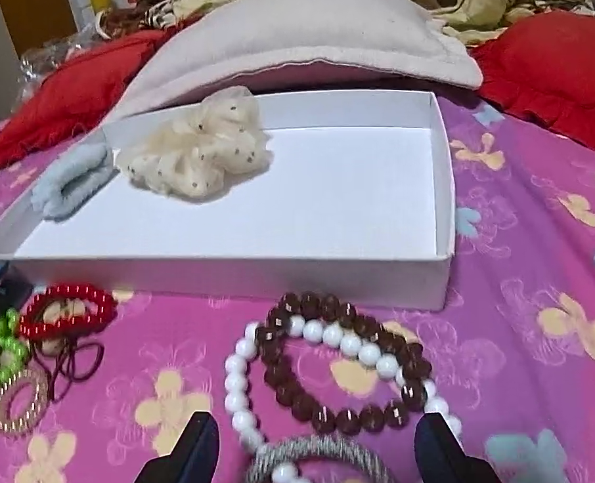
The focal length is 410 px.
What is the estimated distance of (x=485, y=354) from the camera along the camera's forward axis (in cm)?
15.2

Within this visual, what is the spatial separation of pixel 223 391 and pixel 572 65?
41.9 cm

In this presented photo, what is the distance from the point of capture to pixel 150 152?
0.300 meters

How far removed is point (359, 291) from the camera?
176 mm

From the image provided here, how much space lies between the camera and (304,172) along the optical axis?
0.287 meters

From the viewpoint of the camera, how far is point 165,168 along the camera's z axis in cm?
27.1

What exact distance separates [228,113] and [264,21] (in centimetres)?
17.3

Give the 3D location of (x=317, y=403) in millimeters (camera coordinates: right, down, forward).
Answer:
(8, 61, 145)

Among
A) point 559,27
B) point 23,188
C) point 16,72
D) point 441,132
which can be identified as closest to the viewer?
point 441,132

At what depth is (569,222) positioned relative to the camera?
19.6cm

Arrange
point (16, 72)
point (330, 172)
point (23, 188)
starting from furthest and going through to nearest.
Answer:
point (16, 72) > point (23, 188) > point (330, 172)

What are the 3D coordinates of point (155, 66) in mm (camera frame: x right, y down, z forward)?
(-168, -218, 438)

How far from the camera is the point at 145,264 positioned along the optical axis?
19.3 cm

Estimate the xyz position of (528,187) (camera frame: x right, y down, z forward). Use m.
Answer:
(0.149, -0.041, 0.233)

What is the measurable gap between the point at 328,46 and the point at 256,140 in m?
0.152

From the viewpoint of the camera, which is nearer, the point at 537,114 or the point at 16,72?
the point at 537,114

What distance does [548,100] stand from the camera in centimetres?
32.1

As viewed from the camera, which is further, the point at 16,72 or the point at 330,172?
the point at 16,72

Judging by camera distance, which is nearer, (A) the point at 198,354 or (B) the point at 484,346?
(B) the point at 484,346

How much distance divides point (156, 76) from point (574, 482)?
508 millimetres

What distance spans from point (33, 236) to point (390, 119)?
32.1cm

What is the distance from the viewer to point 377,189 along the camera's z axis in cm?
25.7

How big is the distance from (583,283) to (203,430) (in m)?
0.190
